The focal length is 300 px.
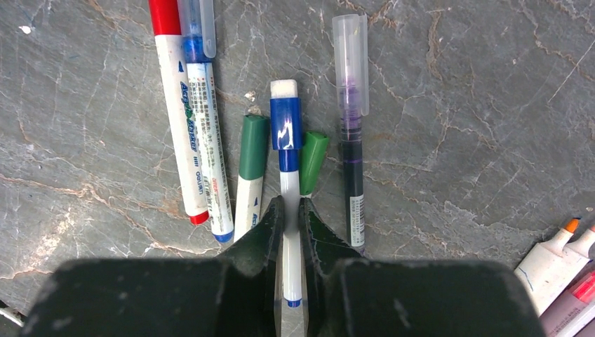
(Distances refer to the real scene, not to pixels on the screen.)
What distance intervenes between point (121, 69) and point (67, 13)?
0.102ft

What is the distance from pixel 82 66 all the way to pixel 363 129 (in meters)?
0.139

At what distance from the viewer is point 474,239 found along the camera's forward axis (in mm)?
170

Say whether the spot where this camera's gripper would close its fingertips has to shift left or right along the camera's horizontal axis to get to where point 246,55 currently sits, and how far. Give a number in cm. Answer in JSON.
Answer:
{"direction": "left", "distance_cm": 2.1}

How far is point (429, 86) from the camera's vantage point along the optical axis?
14.3 cm

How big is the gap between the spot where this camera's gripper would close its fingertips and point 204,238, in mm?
62

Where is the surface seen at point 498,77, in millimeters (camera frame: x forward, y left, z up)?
(140, -94, 43)

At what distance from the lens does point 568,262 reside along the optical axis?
0.163 metres

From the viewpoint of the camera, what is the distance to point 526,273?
0.555ft

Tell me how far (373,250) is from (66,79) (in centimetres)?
18.3

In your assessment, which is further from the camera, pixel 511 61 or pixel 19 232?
pixel 19 232

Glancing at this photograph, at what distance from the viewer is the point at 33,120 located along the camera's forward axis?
153mm

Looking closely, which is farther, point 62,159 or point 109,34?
point 62,159

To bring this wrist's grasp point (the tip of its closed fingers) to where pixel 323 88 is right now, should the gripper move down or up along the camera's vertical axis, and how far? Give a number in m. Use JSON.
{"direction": "up", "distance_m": 0.055}

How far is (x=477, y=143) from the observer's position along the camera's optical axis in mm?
151

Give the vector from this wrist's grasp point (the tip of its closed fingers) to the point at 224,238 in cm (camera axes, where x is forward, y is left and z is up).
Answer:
(1.3, 3.7, -2.0)

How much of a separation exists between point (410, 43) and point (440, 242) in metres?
0.109

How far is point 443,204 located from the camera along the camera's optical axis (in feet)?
0.535

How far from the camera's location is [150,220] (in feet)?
0.563

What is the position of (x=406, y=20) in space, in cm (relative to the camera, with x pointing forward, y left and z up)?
(13.3, -4.9, 6.6)

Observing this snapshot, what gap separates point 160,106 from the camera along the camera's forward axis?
149mm

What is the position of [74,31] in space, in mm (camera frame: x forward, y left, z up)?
(139, 102, 64)

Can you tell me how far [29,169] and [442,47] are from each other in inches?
8.65

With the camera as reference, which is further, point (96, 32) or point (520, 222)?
point (520, 222)

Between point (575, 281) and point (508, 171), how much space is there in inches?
3.42
